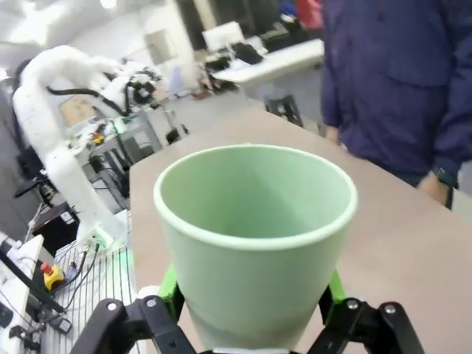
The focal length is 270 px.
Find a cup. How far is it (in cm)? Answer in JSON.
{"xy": [254, 228], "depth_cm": 16.4}
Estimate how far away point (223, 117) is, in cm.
351.4
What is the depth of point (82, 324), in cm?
62.1
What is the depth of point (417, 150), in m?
0.499
